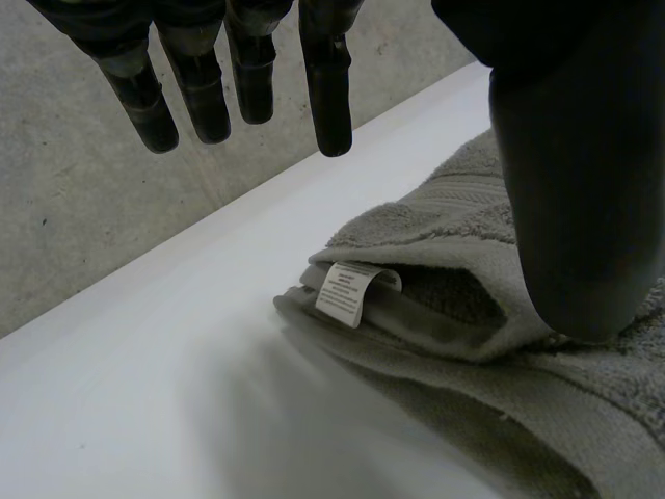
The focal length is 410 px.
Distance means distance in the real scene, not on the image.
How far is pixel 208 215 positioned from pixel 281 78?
0.838 feet

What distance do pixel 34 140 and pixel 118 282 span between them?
0.201 meters

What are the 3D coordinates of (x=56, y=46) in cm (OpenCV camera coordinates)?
(-34.2, -25.5, 49.9)

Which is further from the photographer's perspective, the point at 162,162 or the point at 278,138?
the point at 278,138

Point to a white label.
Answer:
(348,292)

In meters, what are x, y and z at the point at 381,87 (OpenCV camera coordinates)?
(0.093, -0.318, 0.782)

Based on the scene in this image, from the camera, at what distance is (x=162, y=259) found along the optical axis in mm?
529

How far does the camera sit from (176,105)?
58.5 cm

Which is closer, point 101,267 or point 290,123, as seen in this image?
point 101,267

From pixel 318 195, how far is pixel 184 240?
0.671 ft

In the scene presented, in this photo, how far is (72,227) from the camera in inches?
21.07

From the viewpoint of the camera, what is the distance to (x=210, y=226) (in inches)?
22.75

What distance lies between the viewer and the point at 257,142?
661 mm

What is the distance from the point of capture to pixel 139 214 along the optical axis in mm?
578

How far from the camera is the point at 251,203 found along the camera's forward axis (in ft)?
1.955

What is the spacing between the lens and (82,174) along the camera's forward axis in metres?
0.533

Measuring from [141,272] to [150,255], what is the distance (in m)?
0.062

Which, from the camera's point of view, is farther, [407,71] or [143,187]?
[407,71]
